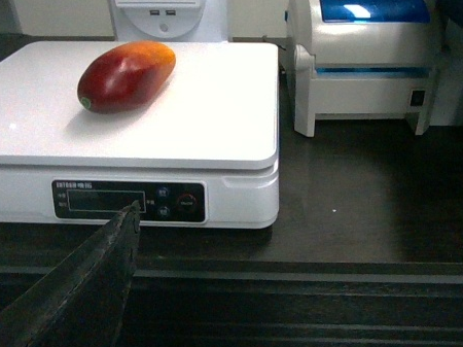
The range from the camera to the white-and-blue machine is nineteen inches.
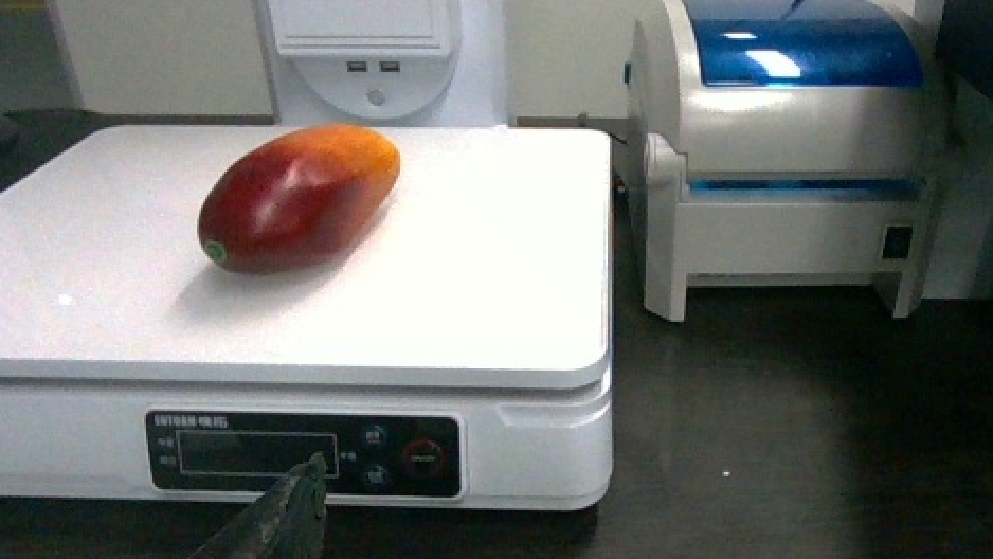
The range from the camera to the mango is fifteen inches.
